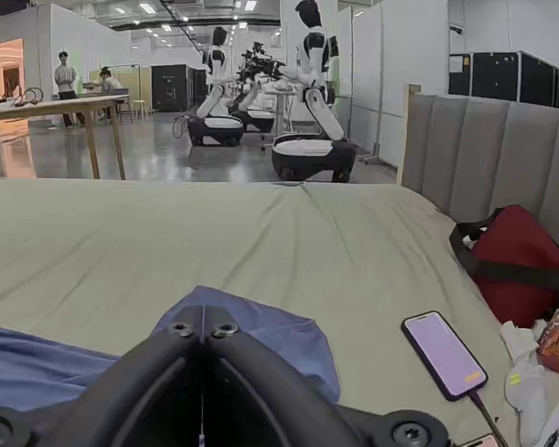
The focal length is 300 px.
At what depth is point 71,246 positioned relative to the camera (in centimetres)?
55.7

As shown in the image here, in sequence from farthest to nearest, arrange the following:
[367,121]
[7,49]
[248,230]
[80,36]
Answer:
1. [80,36]
2. [7,49]
3. [367,121]
4. [248,230]

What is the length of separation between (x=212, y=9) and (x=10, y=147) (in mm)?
6584

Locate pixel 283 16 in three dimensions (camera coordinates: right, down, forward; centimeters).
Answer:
(26.6, -393.8, 499.9)

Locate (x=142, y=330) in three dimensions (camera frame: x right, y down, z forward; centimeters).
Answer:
(-19.0, 16.2, 39.6)

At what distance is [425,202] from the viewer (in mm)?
920

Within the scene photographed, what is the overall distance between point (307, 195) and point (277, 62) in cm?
157.6

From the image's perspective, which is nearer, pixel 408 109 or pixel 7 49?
pixel 408 109

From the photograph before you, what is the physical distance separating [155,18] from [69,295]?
28.956 feet

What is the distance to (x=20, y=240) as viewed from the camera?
53.5cm

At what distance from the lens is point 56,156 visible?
3199 millimetres

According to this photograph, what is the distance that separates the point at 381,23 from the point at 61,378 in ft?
11.961

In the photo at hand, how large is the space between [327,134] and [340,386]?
2394 mm

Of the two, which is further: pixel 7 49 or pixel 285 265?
pixel 7 49

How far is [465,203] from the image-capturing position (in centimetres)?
74.6

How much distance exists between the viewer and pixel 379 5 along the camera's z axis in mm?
2650

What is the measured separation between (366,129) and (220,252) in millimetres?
3309

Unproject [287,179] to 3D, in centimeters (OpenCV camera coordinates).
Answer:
(6.7, -36.4, 255.8)

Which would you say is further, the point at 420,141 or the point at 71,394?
the point at 420,141

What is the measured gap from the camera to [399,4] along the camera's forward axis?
235.4 cm

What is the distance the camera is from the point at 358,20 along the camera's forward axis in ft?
10.466

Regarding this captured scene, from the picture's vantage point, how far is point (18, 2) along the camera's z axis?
360.6cm

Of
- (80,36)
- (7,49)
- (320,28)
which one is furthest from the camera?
(80,36)
